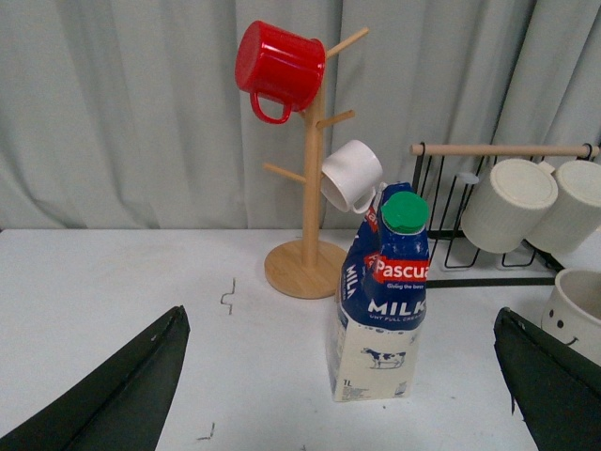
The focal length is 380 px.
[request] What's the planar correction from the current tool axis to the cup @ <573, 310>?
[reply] Adjust 24.5 centimeters to the right and 16.7 centimeters down.
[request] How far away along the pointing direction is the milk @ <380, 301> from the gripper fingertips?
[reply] Roughly 13.4 centimeters ahead of the tips.
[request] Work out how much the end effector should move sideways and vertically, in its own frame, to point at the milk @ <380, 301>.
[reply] The in-plane displacement from the gripper axis to the milk @ <380, 301> amounts to 5.0 centimeters to the right and 11.2 centimeters down.
